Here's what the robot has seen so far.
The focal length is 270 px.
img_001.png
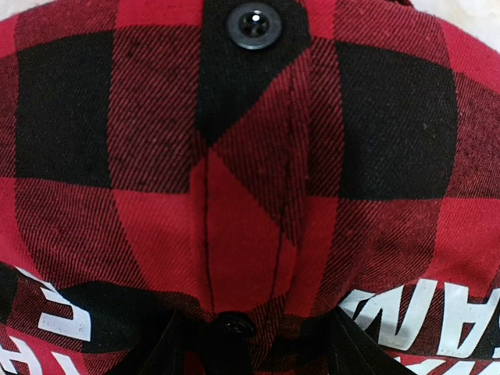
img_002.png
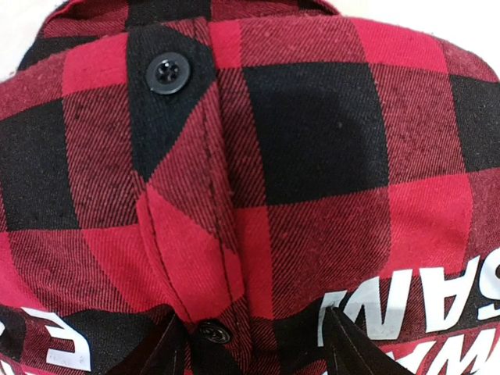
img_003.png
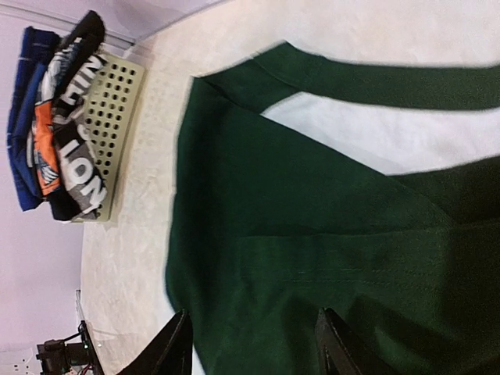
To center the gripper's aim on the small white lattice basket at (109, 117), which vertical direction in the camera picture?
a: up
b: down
a
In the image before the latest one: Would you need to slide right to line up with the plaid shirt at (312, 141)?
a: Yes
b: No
a
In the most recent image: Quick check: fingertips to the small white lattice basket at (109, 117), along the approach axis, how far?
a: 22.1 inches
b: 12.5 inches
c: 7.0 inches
b
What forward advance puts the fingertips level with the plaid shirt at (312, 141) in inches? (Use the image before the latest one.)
0.5 inches
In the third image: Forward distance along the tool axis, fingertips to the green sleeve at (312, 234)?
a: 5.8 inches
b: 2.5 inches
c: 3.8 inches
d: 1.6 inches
d
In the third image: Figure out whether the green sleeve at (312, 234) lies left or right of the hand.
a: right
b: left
a
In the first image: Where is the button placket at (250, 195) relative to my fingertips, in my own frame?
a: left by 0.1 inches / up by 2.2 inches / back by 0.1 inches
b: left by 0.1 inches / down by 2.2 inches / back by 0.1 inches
a
